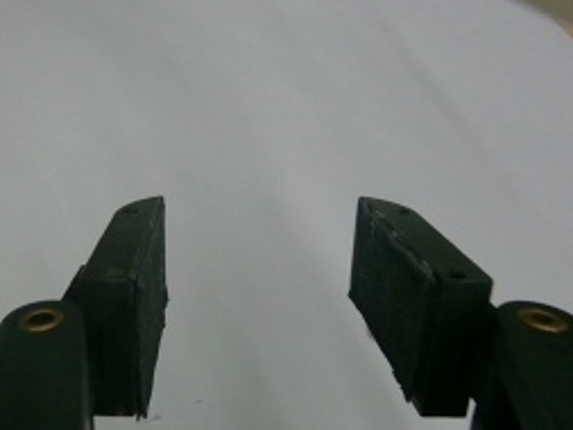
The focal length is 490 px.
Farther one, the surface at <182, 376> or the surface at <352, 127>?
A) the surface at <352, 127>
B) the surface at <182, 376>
A
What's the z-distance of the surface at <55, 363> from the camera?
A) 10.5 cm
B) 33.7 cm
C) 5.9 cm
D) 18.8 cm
C
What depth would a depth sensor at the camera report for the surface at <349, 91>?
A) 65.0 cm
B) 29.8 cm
B
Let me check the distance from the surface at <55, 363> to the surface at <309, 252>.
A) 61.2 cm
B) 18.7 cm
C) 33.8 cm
B
